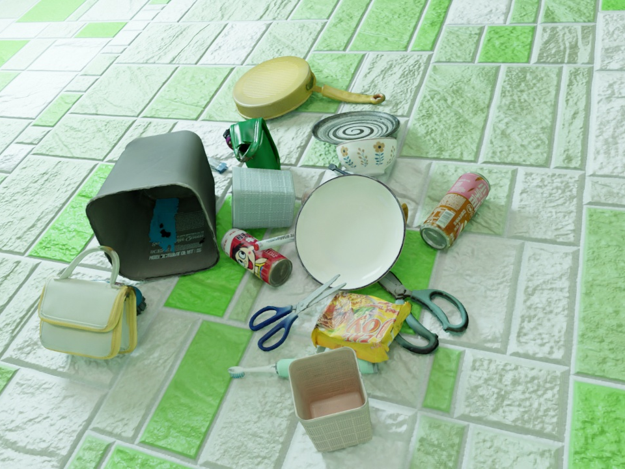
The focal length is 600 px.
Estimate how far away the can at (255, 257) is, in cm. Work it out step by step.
Endpoints: (223, 236), (288, 278)
Actual size ≈ 13.4 cm
Size in the image = √((288 − 223)² + (278 − 236)²) = 77 px
Depth = focal length × actual size / size in the image = 600 × 13.4 / 77 = 104.4 cm
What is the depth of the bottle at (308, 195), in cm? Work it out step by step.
Endpoints: (301, 197), (409, 214)
Actual size ≈ 19.1 cm
Size in the image = √((409 − 301)² + (214 − 197)²) = 109 px
Depth = focal length × actual size / size in the image = 600 × 19.1 / 109 = 105.1 cm
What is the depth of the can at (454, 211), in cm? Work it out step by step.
Endpoints: (481, 175), (428, 244)
Actual size ≈ 14.6 cm
Size in the image = √((481 − 428)² + (244 − 175)²) = 87 px
Depth = focal length × actual size / size in the image = 600 × 14.6 / 87 = 100.7 cm
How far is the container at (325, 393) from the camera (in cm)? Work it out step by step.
Endpoints: (317, 353), (343, 449)
Actual size ≈ 12.9 cm
Size in the image = √((343 − 317)² + (449 − 353)²) = 99 px
Depth = focal length × actual size / size in the image = 600 × 12.9 / 99 = 78.2 cm
